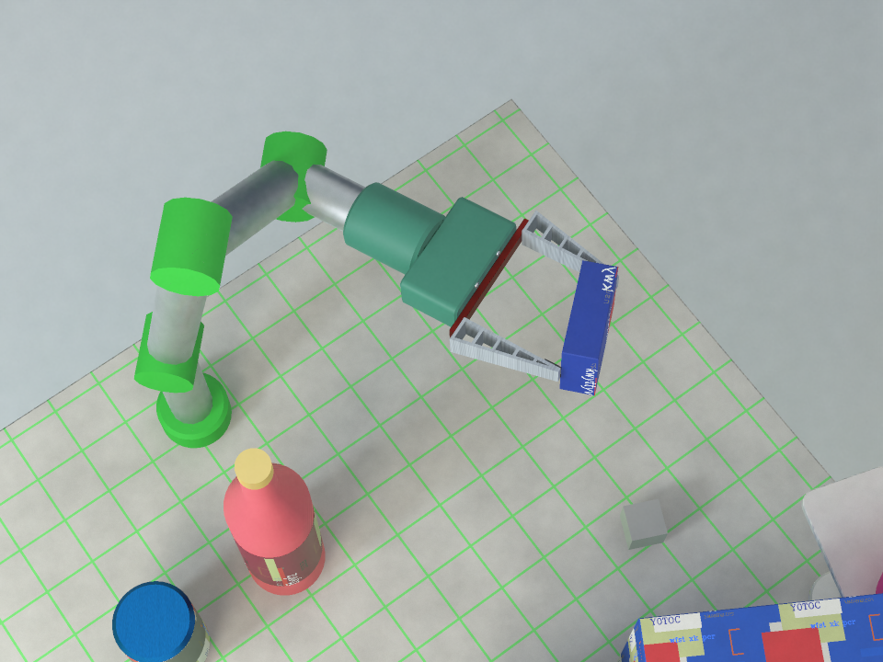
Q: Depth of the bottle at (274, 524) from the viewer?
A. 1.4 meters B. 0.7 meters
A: A.
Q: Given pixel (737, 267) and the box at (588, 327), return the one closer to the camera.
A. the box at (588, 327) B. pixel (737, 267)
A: A.
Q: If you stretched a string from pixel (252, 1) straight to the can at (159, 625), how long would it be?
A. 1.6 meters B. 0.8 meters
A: A.
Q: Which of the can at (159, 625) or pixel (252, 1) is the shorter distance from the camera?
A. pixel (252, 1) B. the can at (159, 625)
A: B.
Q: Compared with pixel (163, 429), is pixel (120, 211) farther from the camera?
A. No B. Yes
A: B.
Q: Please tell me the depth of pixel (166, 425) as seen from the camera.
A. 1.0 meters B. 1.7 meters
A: B.
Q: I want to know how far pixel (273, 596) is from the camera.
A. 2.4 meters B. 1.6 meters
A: B.
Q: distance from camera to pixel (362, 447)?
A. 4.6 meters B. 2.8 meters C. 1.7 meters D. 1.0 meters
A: C.
